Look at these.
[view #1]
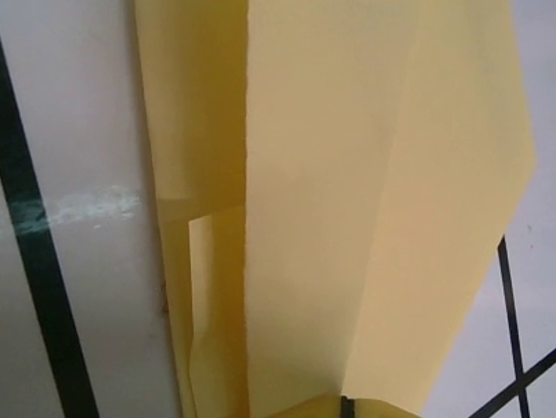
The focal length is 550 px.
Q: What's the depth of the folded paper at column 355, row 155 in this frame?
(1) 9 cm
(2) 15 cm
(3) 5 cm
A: 1
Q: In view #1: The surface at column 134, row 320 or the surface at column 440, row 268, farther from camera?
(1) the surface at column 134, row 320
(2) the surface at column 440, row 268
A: 2
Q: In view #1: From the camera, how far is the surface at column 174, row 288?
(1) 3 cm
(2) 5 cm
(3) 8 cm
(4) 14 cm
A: 3
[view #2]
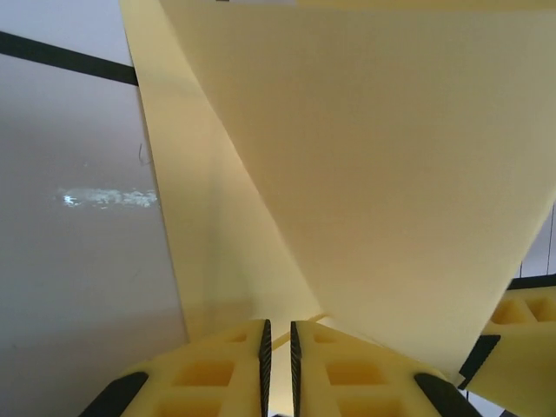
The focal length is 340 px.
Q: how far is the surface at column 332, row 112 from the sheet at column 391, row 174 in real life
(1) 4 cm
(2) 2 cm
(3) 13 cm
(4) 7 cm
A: 2
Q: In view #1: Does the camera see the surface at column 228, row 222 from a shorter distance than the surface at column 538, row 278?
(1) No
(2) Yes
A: 2
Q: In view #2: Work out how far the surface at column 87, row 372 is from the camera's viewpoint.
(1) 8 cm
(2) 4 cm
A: 1
